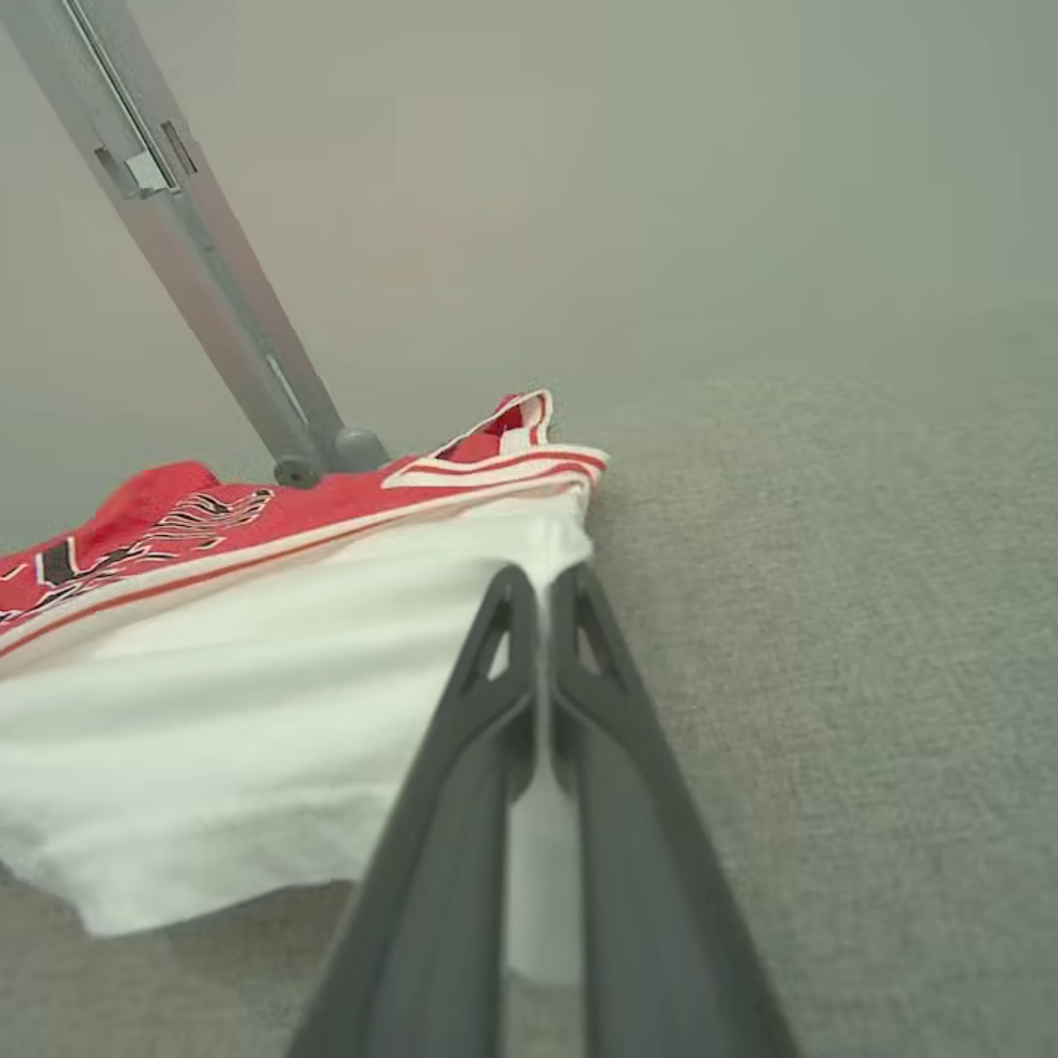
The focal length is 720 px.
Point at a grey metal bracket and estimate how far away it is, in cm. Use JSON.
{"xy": [97, 38], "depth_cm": 43.4}
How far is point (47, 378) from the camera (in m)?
0.560
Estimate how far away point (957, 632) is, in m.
0.174
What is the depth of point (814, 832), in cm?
14.8
